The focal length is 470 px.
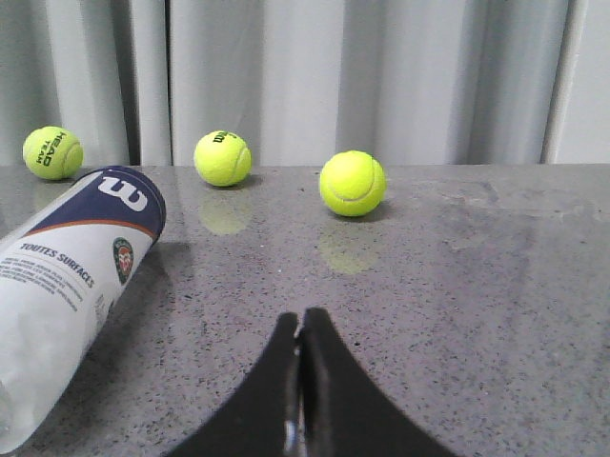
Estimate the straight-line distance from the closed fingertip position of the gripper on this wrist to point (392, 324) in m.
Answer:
0.194

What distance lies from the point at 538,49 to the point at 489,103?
0.088m

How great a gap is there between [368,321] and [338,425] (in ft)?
0.785

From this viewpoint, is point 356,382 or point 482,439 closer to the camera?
point 356,382

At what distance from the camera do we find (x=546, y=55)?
2.052 ft

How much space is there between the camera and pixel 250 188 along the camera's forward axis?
0.566 metres

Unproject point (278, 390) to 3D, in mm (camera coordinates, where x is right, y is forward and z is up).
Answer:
(-4, 78, -29)

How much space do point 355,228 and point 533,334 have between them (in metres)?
0.191

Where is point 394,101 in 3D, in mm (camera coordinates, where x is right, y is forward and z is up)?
(129, 660, 163)

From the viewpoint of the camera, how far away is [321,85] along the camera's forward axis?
634 mm

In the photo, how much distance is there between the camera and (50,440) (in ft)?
0.705

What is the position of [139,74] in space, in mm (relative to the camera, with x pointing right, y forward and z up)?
(-212, 617, 187)

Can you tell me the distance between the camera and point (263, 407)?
7.3 centimetres

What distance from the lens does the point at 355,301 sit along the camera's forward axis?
12.73 inches

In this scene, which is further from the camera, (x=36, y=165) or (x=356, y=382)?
(x=36, y=165)

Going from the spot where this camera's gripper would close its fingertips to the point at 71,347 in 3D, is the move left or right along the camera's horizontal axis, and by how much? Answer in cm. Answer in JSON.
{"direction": "left", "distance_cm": 10.9}

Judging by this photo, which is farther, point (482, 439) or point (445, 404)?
point (445, 404)

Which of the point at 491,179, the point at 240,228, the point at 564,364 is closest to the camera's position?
the point at 564,364

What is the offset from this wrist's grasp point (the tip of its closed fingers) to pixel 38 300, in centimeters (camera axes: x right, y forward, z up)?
(-12.0, 9.4, -0.5)

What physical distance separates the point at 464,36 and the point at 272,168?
30.4 centimetres

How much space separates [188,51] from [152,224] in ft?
1.121

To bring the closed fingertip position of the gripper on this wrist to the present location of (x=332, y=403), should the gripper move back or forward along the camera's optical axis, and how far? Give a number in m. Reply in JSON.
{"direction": "back", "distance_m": 0.042}

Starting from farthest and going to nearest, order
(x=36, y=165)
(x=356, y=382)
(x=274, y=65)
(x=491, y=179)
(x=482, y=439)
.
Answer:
(x=274, y=65) > (x=491, y=179) > (x=36, y=165) > (x=482, y=439) > (x=356, y=382)

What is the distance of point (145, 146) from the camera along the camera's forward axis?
0.653m

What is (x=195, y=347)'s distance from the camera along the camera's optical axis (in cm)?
27.7

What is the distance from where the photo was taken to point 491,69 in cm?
65.1

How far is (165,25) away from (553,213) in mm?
509
